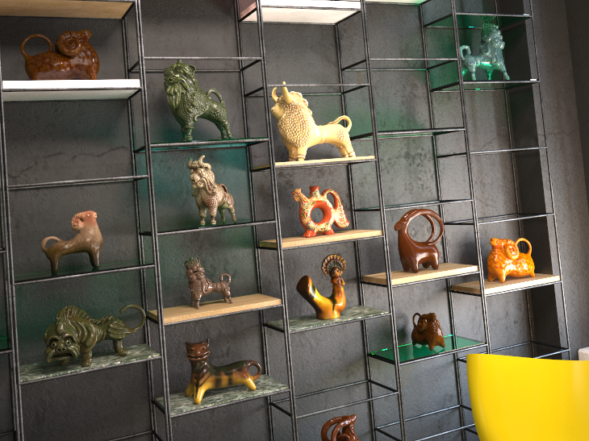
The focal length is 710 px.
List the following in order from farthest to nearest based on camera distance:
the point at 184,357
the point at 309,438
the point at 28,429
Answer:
the point at 309,438, the point at 184,357, the point at 28,429

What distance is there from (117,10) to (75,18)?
0.61 feet

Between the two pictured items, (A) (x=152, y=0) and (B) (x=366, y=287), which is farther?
(B) (x=366, y=287)

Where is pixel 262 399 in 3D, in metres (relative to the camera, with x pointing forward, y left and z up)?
(3.19, 0.13, -0.77)

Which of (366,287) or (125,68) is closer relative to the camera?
(125,68)

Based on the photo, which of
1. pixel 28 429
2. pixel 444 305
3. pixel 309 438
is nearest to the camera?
pixel 28 429

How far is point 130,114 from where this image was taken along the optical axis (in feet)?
9.66

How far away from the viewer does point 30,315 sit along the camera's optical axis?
2.82 m

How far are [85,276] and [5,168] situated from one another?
58 cm

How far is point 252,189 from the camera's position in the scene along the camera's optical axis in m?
3.16

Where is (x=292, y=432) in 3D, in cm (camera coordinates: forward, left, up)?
(296, 0, -84)

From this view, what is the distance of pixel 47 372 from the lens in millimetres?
2641

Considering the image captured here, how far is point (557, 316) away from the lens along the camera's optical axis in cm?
364

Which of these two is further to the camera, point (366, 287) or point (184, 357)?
point (366, 287)

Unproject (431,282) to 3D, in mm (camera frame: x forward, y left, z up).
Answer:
(3548, -676, -305)

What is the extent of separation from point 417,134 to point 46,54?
5.69 ft

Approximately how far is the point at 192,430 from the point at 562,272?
198cm

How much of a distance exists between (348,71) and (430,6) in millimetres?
620

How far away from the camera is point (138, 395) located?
2.98 m

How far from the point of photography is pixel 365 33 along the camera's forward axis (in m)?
3.09

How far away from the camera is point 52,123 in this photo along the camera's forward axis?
9.31 ft

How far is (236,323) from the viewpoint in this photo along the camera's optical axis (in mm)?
3146

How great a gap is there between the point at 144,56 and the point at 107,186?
562 mm
